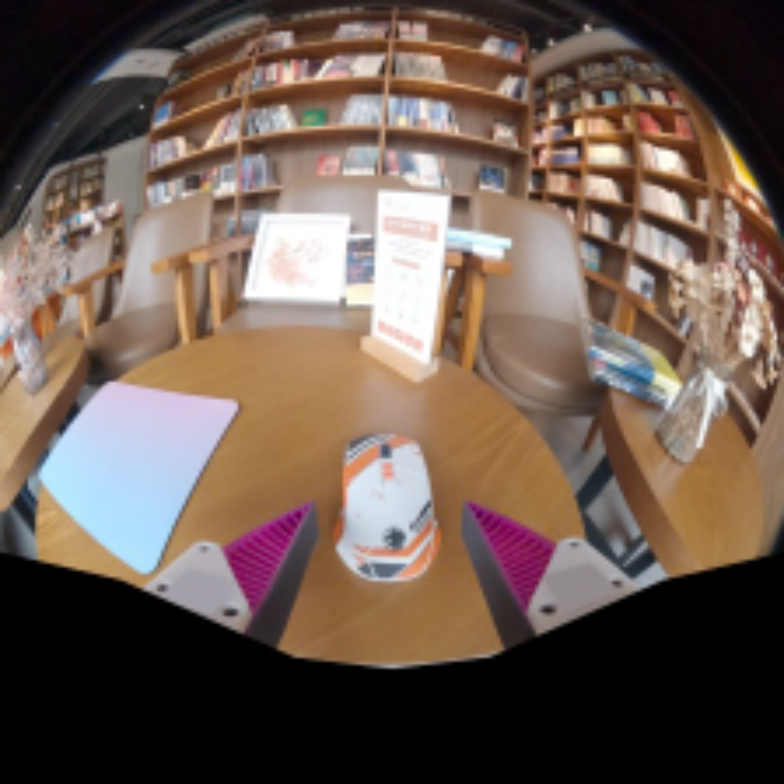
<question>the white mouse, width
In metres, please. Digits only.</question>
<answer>0.056</answer>
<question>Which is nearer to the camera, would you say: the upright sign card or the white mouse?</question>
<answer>white mouse</answer>
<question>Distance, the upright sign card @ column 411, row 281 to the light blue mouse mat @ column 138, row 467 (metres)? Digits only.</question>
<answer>0.348</answer>
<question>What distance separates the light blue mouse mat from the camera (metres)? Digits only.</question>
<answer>0.206</answer>
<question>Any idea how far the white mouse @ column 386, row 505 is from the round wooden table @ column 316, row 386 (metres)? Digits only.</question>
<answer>0.192</answer>
